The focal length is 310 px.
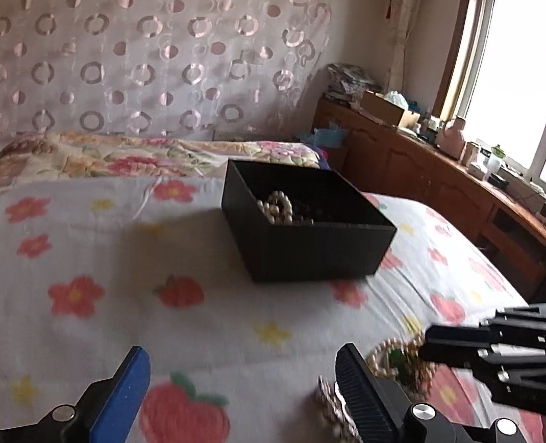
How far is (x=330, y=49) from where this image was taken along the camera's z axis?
2.062 m

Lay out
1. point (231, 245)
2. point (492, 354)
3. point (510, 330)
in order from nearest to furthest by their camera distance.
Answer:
point (492, 354) < point (510, 330) < point (231, 245)

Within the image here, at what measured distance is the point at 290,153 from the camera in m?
1.407

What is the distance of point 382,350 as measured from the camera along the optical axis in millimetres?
211

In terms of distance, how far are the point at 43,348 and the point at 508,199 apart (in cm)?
168.5

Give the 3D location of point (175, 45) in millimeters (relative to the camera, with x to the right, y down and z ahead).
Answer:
(-567, -1125, 1669)

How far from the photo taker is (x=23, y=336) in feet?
0.469

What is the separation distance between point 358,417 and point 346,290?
18.6 cm

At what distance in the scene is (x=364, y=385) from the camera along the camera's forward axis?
8.5 centimetres

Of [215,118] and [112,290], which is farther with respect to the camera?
[215,118]

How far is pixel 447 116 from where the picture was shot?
1.818 meters

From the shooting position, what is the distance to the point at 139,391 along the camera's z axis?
90 mm

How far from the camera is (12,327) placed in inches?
5.69

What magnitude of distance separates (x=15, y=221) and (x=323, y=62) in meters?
2.296

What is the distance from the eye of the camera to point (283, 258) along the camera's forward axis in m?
0.238

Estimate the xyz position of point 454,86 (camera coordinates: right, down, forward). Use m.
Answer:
(1.217, -0.945, 1.713)

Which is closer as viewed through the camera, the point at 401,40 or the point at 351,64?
the point at 401,40

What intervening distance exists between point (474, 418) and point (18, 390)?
0.315 meters

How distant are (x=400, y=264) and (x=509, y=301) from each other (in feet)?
0.653

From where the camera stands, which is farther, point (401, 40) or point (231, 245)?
point (401, 40)

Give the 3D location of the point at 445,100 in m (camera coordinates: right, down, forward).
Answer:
(1.147, -0.837, 1.752)

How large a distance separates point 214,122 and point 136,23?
2.889 ft

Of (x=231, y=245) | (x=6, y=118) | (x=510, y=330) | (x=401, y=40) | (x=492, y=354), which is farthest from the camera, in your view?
(x=401, y=40)
